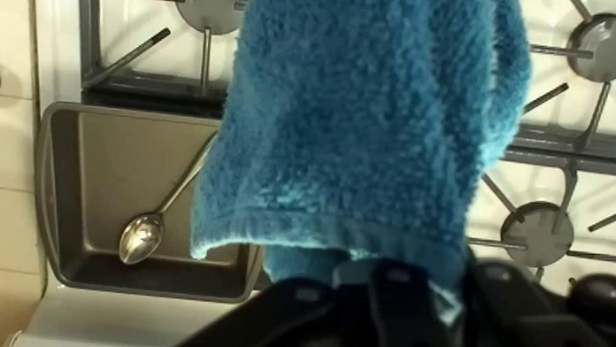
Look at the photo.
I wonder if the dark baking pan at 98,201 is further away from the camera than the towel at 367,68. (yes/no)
Yes

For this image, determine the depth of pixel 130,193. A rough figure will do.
72 centimetres

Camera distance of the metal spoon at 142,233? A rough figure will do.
72 centimetres

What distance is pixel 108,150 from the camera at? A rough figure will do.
69 centimetres

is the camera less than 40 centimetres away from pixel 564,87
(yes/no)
No

